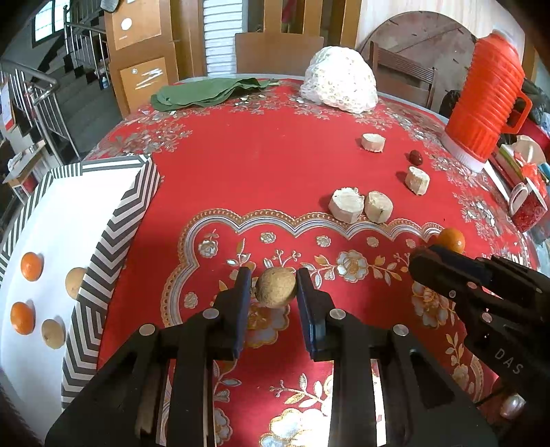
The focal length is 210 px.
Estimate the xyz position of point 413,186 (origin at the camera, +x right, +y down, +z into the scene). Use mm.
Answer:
(168, -45, 210)

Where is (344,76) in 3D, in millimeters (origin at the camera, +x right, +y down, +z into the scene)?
(129, -263, 294)

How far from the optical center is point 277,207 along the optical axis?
0.19 metres

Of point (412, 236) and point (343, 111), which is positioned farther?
point (343, 111)

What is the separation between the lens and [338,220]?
182 millimetres

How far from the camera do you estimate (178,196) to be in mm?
192

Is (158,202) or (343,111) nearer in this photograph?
(158,202)

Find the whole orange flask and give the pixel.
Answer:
(485, 96)

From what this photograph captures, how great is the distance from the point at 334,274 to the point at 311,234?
3.9cm

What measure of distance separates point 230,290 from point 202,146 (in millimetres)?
207

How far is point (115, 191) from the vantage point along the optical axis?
191mm

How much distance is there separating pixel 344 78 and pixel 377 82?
0.66m

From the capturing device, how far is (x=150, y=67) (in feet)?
2.20

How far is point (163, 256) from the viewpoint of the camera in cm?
15.3

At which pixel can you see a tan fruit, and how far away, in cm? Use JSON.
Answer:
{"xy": [277, 288], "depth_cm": 10.4}

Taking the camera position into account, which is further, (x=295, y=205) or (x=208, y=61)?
(x=208, y=61)

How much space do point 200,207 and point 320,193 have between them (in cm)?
11.4

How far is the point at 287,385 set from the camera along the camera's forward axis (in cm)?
10.3

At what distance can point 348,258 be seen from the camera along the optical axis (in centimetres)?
15.9
